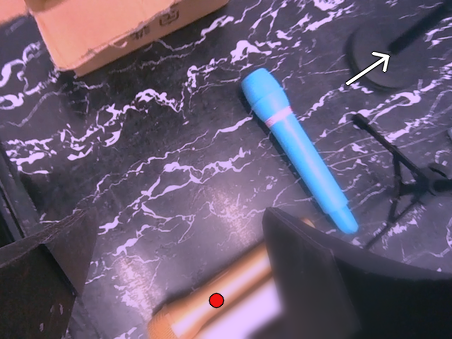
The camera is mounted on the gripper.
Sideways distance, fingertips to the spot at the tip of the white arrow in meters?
0.287 m to the right
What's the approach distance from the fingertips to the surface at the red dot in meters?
0.030 m
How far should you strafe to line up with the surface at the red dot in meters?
0.045 m to the right
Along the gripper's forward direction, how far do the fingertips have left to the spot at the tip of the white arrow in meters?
0.297 m
